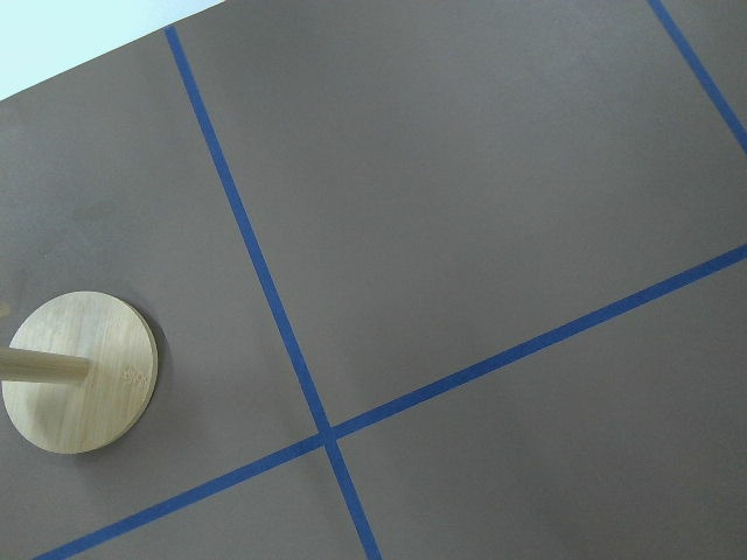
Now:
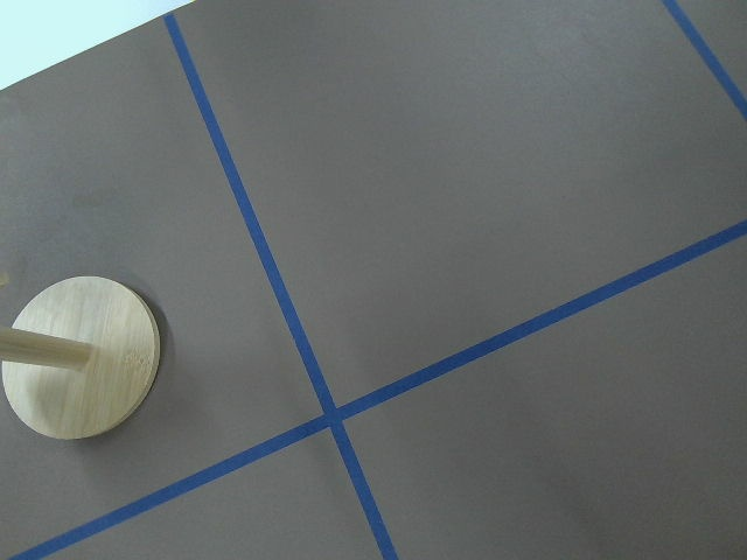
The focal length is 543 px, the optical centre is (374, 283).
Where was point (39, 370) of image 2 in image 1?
[38, 385]
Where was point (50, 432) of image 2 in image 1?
[49, 446]
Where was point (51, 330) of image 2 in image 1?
[51, 344]
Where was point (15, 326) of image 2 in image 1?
[15, 340]
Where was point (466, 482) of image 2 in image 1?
[457, 502]
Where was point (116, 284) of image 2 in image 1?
[115, 299]
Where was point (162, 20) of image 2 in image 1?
[163, 32]
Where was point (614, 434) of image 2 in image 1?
[603, 458]
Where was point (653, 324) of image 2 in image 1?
[644, 350]
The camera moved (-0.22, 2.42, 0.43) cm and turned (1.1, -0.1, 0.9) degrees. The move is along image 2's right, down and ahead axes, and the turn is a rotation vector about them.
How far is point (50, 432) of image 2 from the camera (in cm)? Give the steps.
Same point in image 1: (49, 446)
Lens distortion: small
Without the rotation = (49, 446) rotated by (-1.1, 0.1, -0.9) degrees = (51, 462)
Disparity in y = 462 - 432 = 30 px
Pixels from centre = 462 - 283 = 179 px
Depth = (focal length * move down - pixels from centre * move ahead) / disparity = (543 * 2.42 - 179 * 0.43) / 30 = (1314.06 - 76.97) / 30 = 1237.09 / 30 = 41.2 cm
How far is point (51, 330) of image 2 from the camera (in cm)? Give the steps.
Same point in image 1: (51, 344)
Lens distortion: small
Without the rotation = (51, 344) rotated by (-1.1, 0.1, -0.9) degrees = (53, 360)
Disparity in y = 360 - 330 = 30 px
Pixels from centre = 360 - 283 = 77 px
Depth = (focal length * move down - pixels from centre * move ahead) / disparity = (543 * 2.42 - 77 * 0.43) / 30 = (1314.06 - 33.11) / 30 = 1280.95 / 30 = 42.7 cm
